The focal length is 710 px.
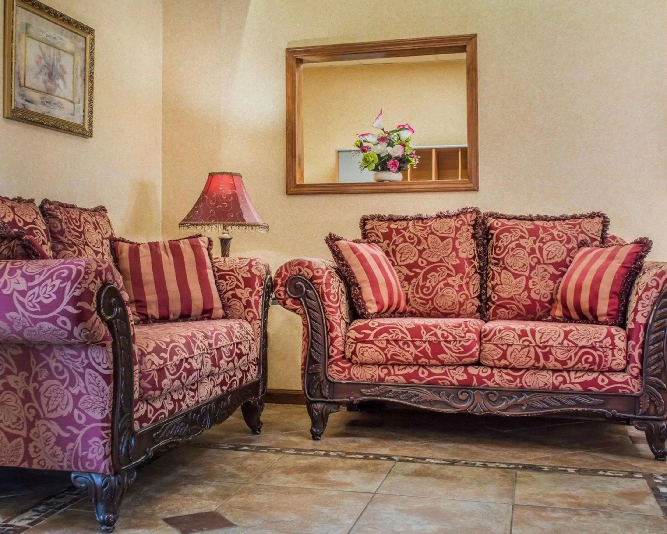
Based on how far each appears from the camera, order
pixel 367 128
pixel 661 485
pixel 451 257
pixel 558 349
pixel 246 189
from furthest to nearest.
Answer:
1. pixel 367 128
2. pixel 246 189
3. pixel 451 257
4. pixel 558 349
5. pixel 661 485

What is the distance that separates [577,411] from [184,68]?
295 cm

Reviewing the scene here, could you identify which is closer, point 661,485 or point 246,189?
point 661,485

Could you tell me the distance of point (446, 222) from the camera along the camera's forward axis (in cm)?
360

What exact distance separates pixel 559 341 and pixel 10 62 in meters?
2.58

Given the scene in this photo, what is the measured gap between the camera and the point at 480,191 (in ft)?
12.7

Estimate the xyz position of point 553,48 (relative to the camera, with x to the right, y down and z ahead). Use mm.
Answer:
(1186, -1177, 3797)

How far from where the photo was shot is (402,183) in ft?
13.0

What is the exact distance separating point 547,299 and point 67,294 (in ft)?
7.58

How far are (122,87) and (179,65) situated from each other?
52cm

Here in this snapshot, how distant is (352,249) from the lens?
10.8ft

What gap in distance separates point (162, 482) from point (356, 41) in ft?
8.78

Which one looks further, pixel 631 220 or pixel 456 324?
pixel 631 220

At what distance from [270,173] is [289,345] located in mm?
1014

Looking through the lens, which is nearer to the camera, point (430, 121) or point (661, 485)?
point (661, 485)

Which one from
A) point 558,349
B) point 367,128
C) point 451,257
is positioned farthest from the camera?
point 367,128

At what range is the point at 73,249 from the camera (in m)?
2.90

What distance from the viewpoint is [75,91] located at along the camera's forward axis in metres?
3.44

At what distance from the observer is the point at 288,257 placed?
13.5ft

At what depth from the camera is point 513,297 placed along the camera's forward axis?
3445 mm

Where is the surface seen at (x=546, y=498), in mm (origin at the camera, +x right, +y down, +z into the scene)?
(689, 749, 2287)

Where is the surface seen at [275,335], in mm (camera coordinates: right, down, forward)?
(-341, 397, 4130)

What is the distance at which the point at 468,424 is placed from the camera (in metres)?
3.41
